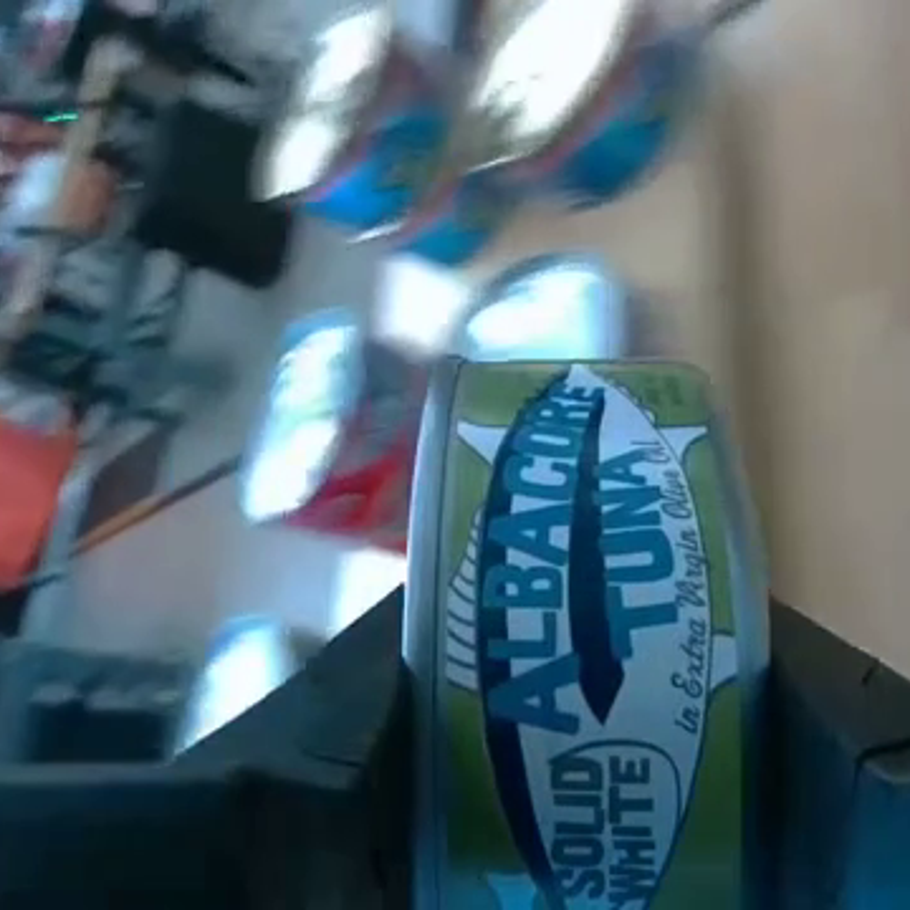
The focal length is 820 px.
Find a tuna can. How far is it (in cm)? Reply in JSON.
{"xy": [332, 451], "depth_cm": 28.3}
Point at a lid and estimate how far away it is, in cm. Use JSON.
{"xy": [339, 77], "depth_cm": 33.8}
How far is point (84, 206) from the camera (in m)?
3.308
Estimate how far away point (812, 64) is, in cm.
31.2
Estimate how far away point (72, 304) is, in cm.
320.8
